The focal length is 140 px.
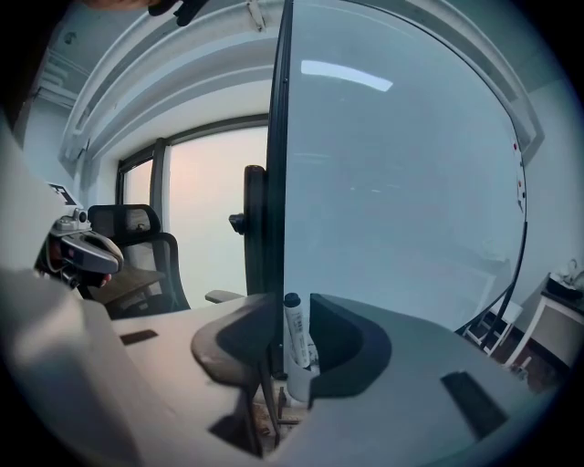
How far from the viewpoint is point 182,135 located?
829mm

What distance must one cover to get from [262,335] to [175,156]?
1501 mm

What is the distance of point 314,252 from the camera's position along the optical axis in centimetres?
13.9

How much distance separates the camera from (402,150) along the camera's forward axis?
12.2 centimetres

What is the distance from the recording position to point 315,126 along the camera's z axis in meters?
0.123

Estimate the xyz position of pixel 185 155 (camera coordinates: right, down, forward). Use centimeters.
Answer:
(-90.4, -63.3, 90.9)

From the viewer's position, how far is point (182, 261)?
985mm

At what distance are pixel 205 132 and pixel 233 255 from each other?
997 millimetres

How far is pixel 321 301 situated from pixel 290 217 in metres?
0.082

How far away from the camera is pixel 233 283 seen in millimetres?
985

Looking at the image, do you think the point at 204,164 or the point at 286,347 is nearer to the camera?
the point at 286,347

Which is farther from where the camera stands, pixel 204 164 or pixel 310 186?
pixel 204 164

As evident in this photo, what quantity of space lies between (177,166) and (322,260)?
1413mm

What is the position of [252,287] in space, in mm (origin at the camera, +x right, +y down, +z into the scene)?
(-44, 63, 141)

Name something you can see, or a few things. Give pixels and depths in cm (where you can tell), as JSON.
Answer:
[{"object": "white marker", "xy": [294, 330], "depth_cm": 10.0}, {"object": "glass board", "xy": [402, 182]}, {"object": "small white holder", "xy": [297, 388]}]

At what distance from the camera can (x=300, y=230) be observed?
0.137m

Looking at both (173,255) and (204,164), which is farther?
(204,164)

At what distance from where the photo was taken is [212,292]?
582 mm
